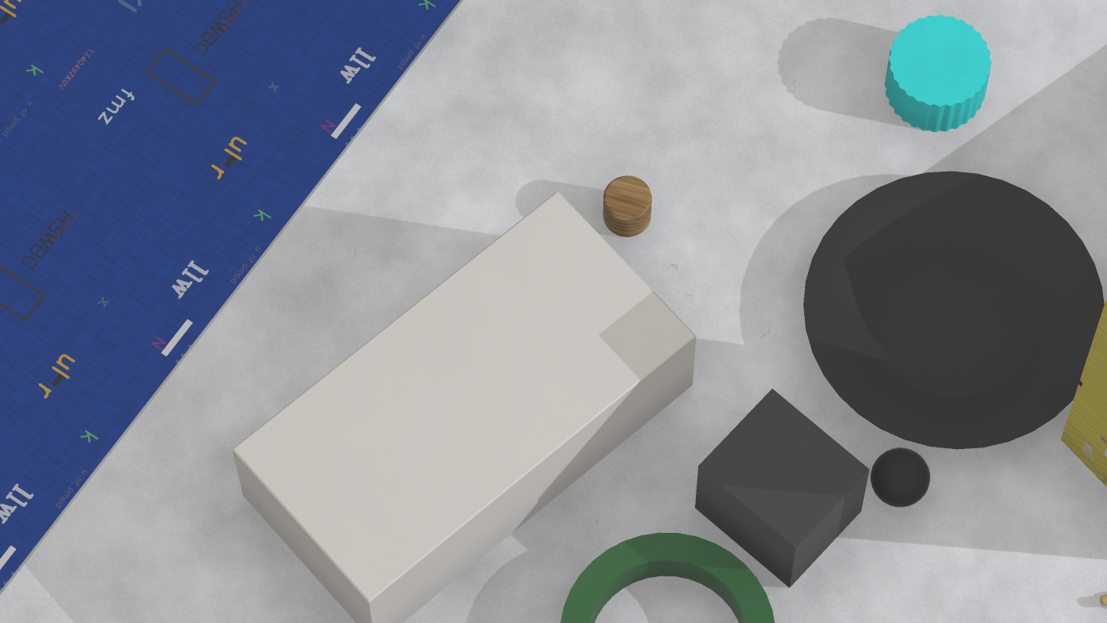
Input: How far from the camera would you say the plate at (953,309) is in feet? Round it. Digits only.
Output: 6
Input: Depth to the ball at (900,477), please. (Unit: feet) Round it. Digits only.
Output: 6
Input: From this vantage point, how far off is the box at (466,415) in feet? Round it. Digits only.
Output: 6
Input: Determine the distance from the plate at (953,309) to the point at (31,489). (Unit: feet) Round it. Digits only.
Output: 3
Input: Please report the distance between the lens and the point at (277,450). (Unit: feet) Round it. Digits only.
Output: 6
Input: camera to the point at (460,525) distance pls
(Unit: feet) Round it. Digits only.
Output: 6
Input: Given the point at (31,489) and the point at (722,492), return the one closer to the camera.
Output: point at (722,492)
